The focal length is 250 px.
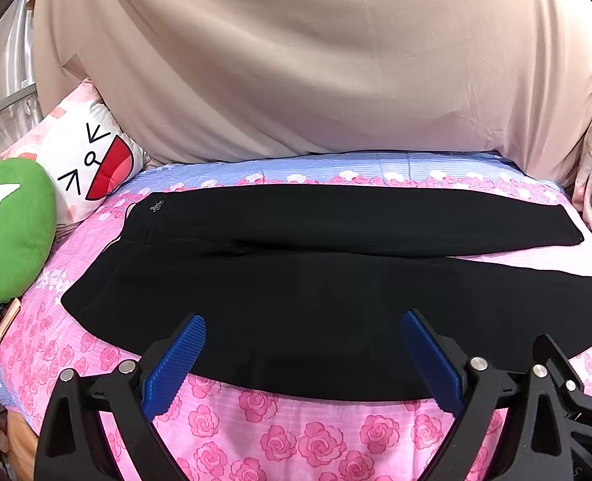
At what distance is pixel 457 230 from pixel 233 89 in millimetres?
461

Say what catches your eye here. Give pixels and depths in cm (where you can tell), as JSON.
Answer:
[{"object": "beige sheet", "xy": [324, 78], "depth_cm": 36.6}, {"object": "green plush", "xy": [14, 224]}, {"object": "phone", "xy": [2, 322]}, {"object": "cartoon-face pillow", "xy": [88, 163]}, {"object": "pink rose bedspread", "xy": [287, 436], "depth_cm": 16.1}]

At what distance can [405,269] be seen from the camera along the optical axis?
27.3 centimetres

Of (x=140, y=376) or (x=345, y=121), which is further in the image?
(x=345, y=121)

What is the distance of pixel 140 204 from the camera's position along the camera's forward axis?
0.416 m

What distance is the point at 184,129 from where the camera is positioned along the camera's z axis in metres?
0.513

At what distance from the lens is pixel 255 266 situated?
0.289m

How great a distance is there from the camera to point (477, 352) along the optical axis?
0.183 m

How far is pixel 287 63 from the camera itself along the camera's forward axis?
0.351 meters

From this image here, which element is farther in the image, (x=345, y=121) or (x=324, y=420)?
(x=345, y=121)

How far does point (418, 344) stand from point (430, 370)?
15 millimetres

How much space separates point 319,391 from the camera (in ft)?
0.614

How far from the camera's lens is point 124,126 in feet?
1.730

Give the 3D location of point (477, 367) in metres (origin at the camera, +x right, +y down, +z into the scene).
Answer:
(0.061, 0.043, 0.060)

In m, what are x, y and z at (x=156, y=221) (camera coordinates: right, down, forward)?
(-0.236, -0.031, 0.377)

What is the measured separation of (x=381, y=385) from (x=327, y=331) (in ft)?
0.244

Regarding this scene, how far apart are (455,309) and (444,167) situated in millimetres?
373

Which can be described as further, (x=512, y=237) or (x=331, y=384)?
(x=512, y=237)
